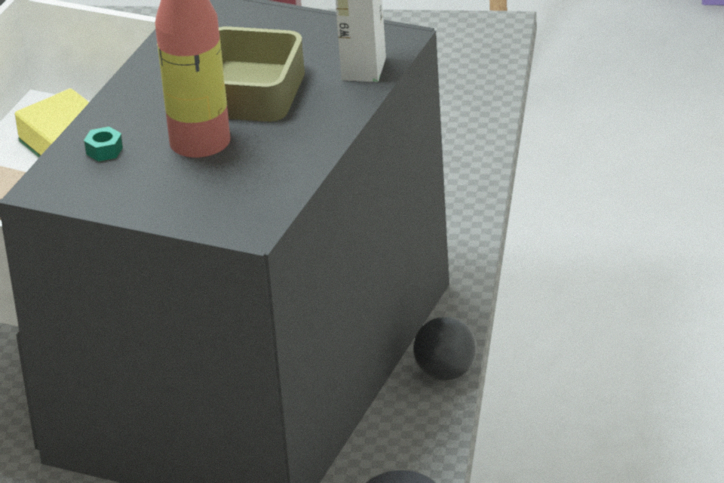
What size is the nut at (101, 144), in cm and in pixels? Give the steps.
Physical size: about 3.6 cm
Opposite edges: (85, 147), (122, 141)
Size in pixels = sqrt((122 - 85)^2 + (147 - 141)^2) = 37 px
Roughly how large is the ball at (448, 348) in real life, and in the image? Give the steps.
Physical size: about 6.5 cm
Opposite edges: (413, 348), (476, 348)
Size in pixels = 476 - 413 = 63 px
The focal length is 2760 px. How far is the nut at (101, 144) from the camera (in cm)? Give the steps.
Depth = focal length * physical size / size in pixels = 2760 * 3.6 / 37 = 268.5 cm
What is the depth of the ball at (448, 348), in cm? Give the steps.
Depth = focal length * physical size / size in pixels = 2760 * 6.5 / 63 = 284.8 cm
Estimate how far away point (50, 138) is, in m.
2.946
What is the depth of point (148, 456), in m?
2.758
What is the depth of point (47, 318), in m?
2.704
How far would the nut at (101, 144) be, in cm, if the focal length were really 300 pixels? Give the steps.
Depth = focal length * physical size / size in pixels = 300 * 3.6 / 37 = 29.2 cm
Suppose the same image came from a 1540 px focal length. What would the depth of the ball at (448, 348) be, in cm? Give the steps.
Depth = focal length * physical size / size in pixels = 1540 * 6.5 / 63 = 158.9 cm
